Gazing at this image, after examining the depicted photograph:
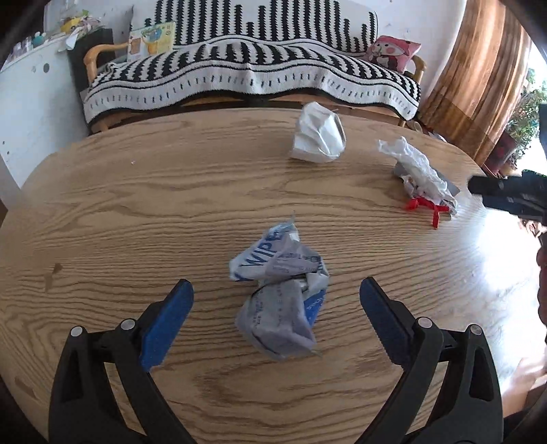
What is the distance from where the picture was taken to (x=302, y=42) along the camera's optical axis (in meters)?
0.889

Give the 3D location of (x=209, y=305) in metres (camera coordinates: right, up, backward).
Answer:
(-0.048, -0.061, -0.140)

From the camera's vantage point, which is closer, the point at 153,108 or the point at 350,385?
the point at 350,385

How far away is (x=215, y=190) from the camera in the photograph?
0.673 feet

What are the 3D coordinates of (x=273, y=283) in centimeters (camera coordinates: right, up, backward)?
(-0.1, -3.4, -11.0)

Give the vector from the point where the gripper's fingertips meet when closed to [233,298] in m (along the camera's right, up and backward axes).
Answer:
(-0.030, -0.022, -0.015)

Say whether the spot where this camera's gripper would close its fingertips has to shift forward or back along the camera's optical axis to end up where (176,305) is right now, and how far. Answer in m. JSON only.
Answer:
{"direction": "back", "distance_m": 0.044}

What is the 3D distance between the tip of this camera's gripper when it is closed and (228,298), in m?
0.042

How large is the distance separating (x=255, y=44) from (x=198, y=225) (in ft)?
3.285

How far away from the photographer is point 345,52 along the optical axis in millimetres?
947

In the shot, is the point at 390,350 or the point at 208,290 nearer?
the point at 390,350

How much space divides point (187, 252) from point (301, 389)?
0.453ft

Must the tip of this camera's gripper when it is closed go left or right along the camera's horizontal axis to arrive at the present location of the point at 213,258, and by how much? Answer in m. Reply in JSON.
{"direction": "left", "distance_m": 0.048}

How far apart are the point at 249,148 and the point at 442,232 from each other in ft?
0.889

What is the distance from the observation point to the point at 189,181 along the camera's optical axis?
0.688ft

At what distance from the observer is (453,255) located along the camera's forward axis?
0.185 meters

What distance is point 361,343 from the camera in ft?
0.428

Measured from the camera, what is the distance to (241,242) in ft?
0.569

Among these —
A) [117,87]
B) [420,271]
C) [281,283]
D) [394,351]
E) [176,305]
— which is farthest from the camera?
[117,87]

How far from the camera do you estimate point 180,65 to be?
566 millimetres

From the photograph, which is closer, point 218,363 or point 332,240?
point 218,363

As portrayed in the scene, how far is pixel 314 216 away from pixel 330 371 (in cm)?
13.7

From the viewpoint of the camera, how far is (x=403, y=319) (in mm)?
67

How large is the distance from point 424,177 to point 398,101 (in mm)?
912

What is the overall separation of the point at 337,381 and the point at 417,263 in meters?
0.138

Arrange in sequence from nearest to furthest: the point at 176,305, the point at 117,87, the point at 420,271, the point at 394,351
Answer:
the point at 394,351, the point at 176,305, the point at 420,271, the point at 117,87

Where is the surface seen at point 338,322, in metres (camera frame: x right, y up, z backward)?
(0.048, -0.076, -0.140)
